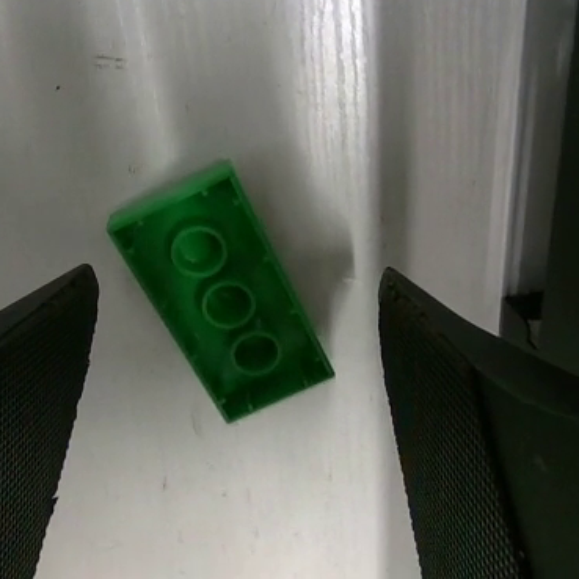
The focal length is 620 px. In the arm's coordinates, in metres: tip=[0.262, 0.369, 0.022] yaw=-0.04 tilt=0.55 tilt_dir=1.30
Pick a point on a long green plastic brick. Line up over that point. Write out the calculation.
Long green plastic brick: pixel (192, 242)
Spot straight below the gripper: (234, 279)
Error right in the picture: about -0.010 m
Error up in the picture: about 0.010 m
Picture right, in the arm's axes = (cos(yaw), sin(yaw)) = (cos(-0.04), sin(-0.04)) = (0.999, -0.040)
Picture up, in the arm's axes = (-sin(yaw), cos(yaw)) = (0.040, 0.999)
Move = error right * picture right + error up * picture up = -0.010 * (0.999, -0.040) + 0.010 * (0.040, 0.999) = (-0.010, 0.010) m
New position = tip + move = (0.262, 0.369) + (-0.010, 0.010) = (0.252, 0.379) m
Length of the move = sqrt((-0.010)^2 + 0.010^2) = 0.014 m
Lined up before moving (within 0.02 m)? 0.014 < 0.02, so yes
